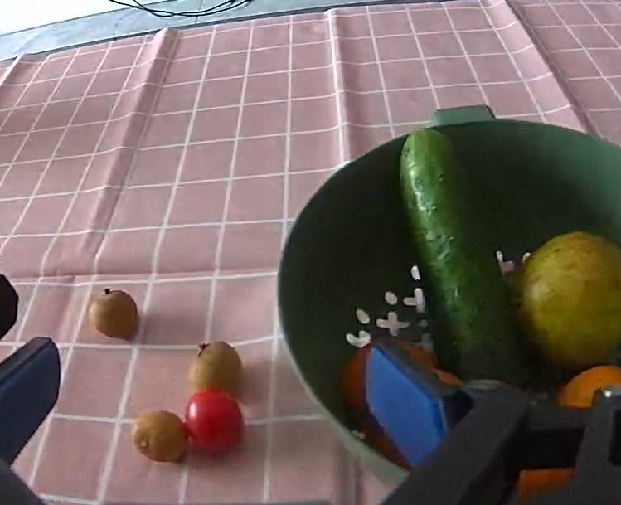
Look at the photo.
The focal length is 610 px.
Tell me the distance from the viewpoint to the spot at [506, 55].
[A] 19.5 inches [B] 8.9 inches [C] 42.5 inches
[A] 19.5 inches
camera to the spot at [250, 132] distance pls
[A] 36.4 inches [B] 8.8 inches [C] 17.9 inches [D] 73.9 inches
[C] 17.9 inches
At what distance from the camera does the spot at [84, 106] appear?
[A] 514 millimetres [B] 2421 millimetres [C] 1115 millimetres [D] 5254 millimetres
[A] 514 millimetres
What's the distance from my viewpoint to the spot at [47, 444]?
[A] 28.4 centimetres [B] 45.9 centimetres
[A] 28.4 centimetres
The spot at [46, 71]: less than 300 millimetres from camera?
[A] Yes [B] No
[B] No
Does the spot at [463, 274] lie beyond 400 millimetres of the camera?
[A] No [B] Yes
[A] No
